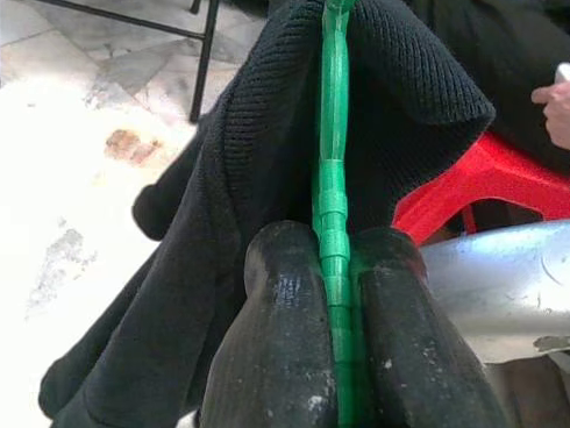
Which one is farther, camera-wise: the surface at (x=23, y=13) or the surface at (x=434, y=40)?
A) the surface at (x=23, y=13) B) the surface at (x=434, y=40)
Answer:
A
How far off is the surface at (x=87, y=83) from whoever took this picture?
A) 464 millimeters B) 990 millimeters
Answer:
B
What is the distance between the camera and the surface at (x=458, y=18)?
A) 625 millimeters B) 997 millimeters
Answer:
A
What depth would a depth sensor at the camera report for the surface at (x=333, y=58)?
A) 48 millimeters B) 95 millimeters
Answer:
B
